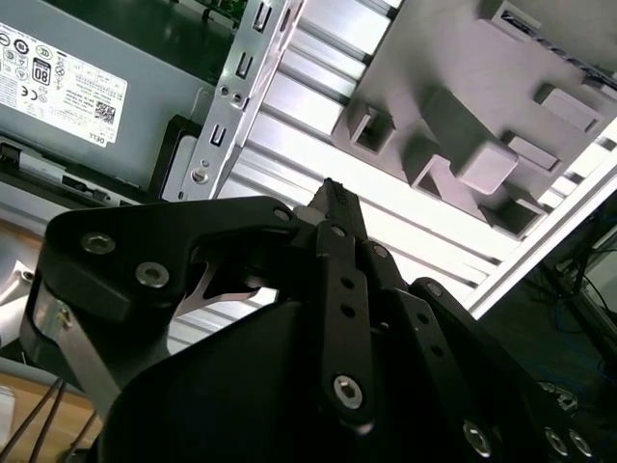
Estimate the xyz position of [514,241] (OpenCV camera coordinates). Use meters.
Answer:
(0.231, 0.014, 0.423)

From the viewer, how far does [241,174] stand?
394 mm

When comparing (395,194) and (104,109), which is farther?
(395,194)

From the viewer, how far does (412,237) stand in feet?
1.403

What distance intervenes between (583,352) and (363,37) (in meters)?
1.973

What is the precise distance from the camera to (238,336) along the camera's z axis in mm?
74

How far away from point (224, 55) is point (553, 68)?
277 mm

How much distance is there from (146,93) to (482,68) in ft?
0.890

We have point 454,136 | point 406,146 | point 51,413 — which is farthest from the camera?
point 51,413

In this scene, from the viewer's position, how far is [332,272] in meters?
0.094

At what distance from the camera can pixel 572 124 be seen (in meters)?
0.341

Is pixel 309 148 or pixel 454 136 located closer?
pixel 454 136

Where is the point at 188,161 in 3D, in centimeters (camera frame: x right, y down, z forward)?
(-6.4, -3.6, 20.6)

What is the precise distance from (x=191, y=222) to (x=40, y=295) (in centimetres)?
3.5

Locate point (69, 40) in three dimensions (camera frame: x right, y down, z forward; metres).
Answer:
(-0.117, -0.093, 0.186)

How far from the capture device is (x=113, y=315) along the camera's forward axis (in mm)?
70

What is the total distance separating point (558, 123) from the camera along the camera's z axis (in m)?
0.342

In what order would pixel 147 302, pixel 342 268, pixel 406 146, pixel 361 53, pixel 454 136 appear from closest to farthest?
pixel 147 302 → pixel 342 268 → pixel 454 136 → pixel 361 53 → pixel 406 146

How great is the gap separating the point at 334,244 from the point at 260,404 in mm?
56

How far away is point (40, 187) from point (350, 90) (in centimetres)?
25.2

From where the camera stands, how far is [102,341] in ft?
0.231

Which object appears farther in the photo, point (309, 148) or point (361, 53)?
point (309, 148)

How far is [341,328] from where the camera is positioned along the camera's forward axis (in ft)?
0.254
